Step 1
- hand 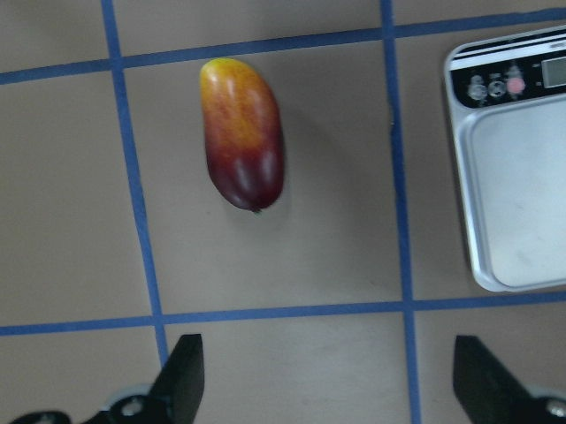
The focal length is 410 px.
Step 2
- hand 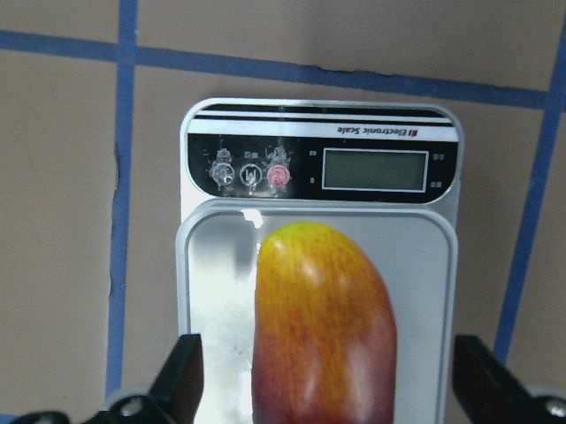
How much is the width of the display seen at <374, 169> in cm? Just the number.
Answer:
2.3
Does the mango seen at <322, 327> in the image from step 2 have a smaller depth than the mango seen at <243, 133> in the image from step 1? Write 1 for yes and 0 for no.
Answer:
1
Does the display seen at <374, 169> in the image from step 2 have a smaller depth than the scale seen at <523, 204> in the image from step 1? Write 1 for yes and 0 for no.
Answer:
1
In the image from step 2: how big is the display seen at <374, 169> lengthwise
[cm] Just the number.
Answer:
5.6
